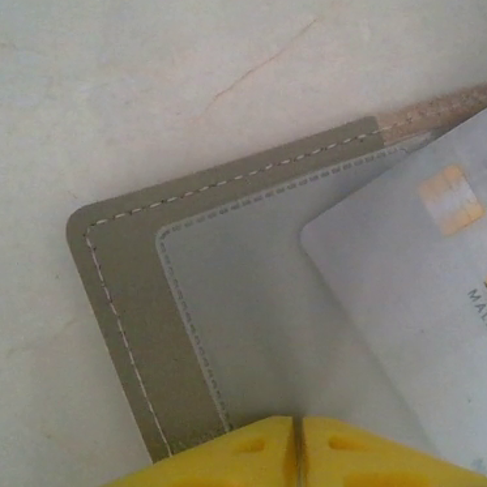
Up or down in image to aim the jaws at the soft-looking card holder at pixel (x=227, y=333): Up
